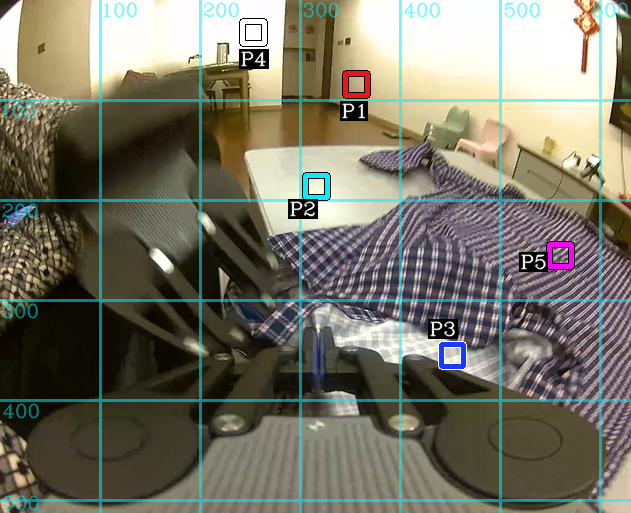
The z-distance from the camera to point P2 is 521 mm.
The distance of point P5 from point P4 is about 4743 mm.
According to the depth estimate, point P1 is 3772 mm from the camera.
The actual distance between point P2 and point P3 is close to 383 mm.
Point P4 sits 3238 mm from the camera.
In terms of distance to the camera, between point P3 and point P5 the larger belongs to point P5.
